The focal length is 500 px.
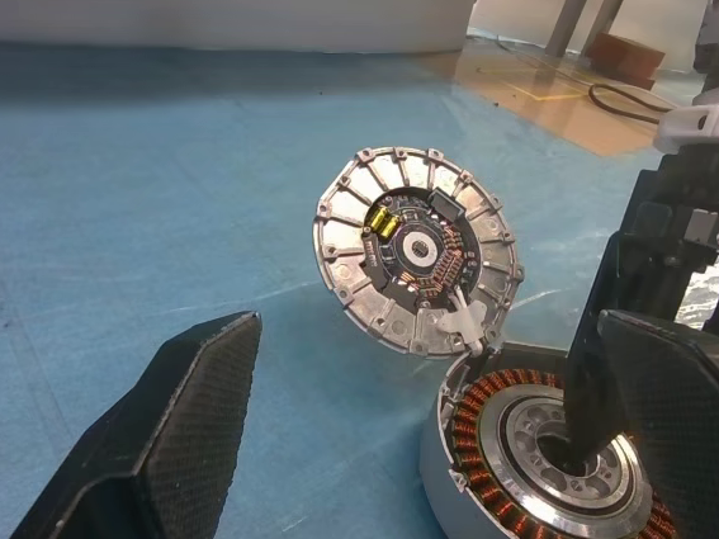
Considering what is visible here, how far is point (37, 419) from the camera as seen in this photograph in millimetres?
176

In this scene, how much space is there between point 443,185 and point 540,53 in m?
1.027

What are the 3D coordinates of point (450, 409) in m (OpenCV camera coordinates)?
(0.033, 0.051, 0.178)

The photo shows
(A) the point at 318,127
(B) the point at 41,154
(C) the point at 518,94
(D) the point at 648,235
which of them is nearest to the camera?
(D) the point at 648,235

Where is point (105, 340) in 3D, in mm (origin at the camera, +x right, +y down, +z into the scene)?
(-106, 30, 210)

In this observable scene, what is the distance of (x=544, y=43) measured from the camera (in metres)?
1.149

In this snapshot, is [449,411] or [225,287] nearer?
[449,411]

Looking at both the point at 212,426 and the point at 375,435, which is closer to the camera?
the point at 212,426

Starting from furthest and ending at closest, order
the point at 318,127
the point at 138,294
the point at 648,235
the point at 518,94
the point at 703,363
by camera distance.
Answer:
the point at 518,94 > the point at 318,127 > the point at 138,294 > the point at 648,235 > the point at 703,363

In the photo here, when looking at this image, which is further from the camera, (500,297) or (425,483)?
(500,297)

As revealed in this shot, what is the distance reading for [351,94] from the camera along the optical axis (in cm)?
55.7

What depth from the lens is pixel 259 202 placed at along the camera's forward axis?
1.072ft

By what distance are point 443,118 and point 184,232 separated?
0.374 m

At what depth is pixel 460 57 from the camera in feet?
2.771

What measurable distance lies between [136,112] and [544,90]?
24.95 inches

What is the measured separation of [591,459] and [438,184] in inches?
4.98

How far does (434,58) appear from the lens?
78.8 centimetres

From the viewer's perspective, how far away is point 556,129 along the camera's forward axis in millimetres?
629

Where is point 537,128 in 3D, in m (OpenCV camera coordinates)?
(0.222, -0.176, 0.615)

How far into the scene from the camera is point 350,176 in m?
0.206

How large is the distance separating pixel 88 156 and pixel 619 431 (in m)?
0.336

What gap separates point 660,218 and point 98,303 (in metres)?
0.228

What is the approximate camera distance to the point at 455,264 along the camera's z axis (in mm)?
211
